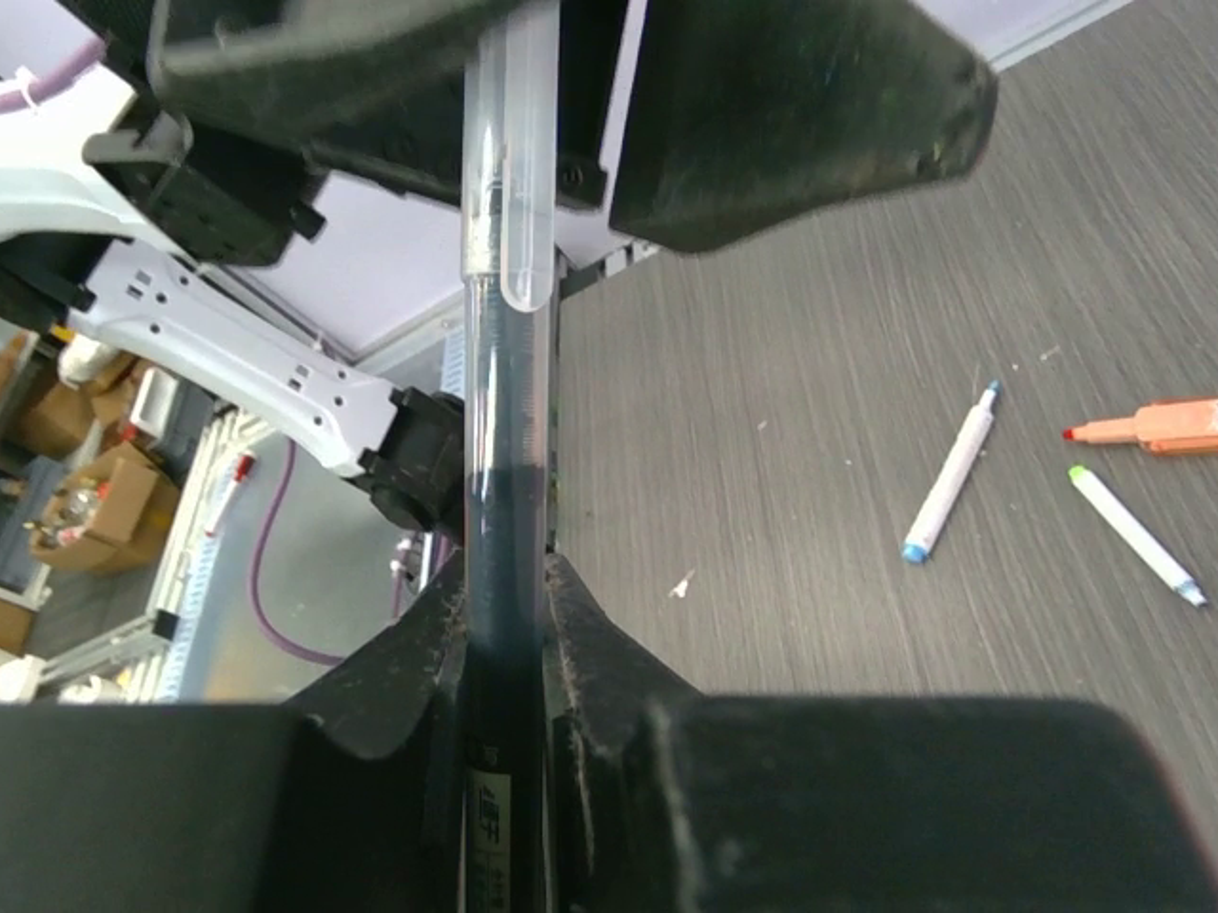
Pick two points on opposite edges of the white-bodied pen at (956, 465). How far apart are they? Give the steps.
Real size ≈ 11.2 cm
Endpoints: (909, 561), (998, 384)
Apparent size = √((998 - 909)² + (561 - 384)²) = 198 px
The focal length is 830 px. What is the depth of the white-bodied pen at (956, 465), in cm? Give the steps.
Distance = focal length · real size / apparent size = 830 · 11.2 / 198 = 46.9 cm
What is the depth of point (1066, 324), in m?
0.449
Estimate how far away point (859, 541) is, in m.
0.464
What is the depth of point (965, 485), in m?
0.441
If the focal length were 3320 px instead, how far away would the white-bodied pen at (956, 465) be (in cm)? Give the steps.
Distance = focal length · real size / apparent size = 3320 · 11.2 / 198 = 187.8 cm
